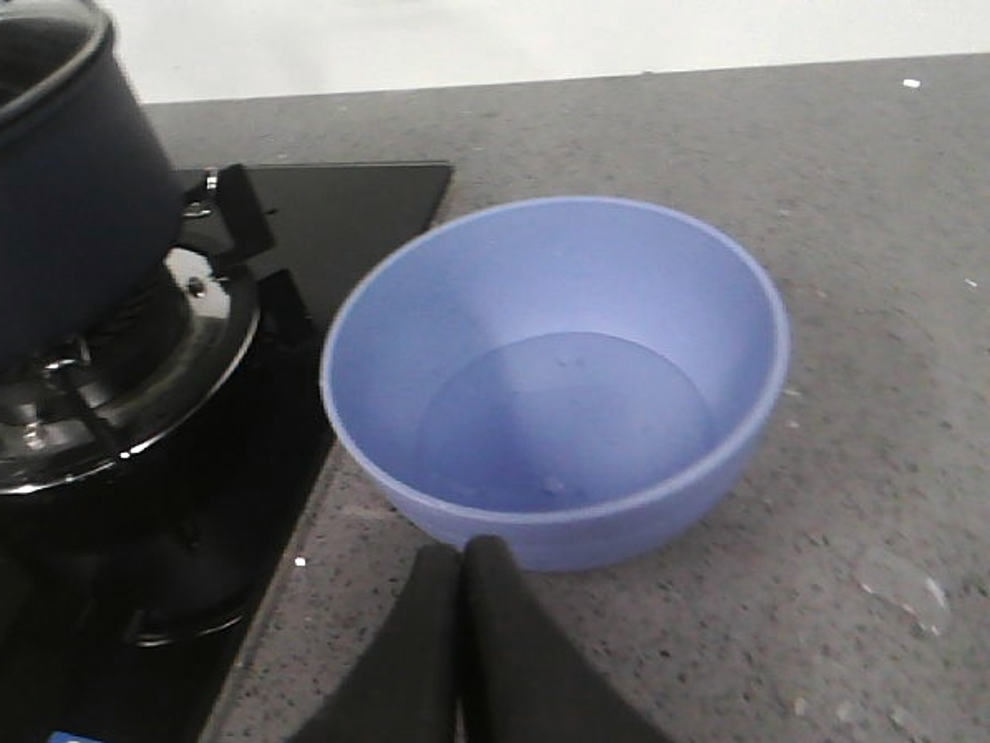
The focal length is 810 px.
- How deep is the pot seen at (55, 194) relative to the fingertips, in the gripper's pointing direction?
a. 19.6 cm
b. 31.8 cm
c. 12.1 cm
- a.
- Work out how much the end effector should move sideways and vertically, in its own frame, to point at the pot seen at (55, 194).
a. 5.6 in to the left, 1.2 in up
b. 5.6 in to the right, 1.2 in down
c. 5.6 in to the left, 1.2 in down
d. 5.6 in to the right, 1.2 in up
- a.
